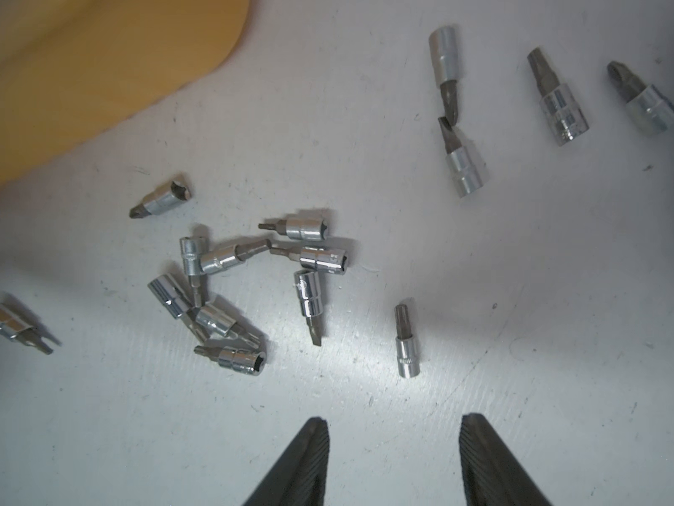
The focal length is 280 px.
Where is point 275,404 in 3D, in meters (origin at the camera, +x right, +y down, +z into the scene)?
(-0.033, 0.078, 0.159)

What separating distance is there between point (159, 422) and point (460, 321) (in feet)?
0.588

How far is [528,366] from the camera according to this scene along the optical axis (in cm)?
13.1

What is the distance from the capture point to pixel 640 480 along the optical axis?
126 millimetres

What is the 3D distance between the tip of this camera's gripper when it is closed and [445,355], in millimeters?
62

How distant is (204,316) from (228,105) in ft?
0.324

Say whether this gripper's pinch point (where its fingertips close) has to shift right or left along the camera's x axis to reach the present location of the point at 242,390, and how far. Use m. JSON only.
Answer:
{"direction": "left", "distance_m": 0.066}

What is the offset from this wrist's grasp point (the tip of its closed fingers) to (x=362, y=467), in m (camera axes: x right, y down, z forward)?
(0.000, 0.057, 0.061)

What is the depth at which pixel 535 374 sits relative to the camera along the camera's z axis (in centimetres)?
13.0

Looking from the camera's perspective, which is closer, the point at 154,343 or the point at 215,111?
the point at 215,111

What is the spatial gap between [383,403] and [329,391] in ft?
0.096

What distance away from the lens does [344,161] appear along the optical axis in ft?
0.449

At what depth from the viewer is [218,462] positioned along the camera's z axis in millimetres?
170

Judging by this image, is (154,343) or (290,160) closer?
(290,160)

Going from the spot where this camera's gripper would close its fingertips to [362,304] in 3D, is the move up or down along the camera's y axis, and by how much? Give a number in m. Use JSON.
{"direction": "up", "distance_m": 0.029}

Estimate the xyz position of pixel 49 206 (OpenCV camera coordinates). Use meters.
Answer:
(-0.149, -0.022, 0.166)

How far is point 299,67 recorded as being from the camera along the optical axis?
13.6cm

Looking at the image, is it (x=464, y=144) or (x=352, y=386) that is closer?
(x=464, y=144)

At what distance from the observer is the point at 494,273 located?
0.129 meters

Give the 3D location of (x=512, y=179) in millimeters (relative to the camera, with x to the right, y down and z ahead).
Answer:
(81, -32, 123)

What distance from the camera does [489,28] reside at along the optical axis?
0.389 ft

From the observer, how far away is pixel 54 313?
0.576 ft

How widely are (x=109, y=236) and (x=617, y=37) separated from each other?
25.5 centimetres

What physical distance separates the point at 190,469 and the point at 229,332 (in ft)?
0.288

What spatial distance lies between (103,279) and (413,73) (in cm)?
18.8
